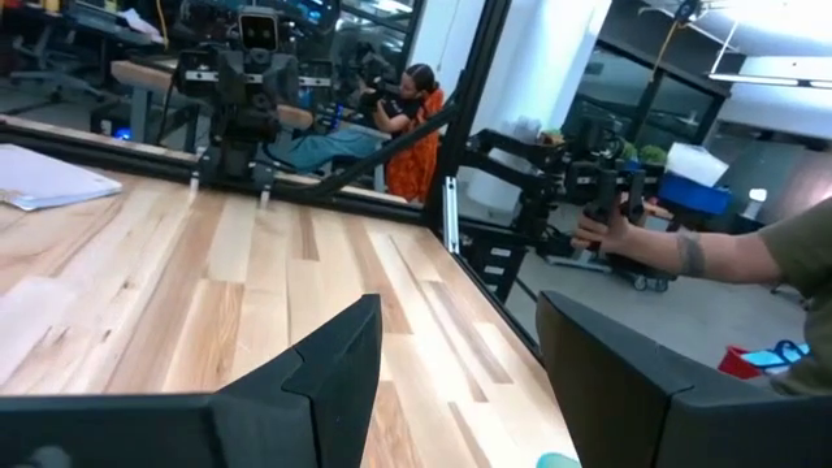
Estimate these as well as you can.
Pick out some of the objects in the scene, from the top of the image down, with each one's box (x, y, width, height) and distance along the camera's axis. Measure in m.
- white paper stack: [0, 144, 122, 67], 0.502 m
- blue bin: [659, 172, 73, 42], 3.245 m

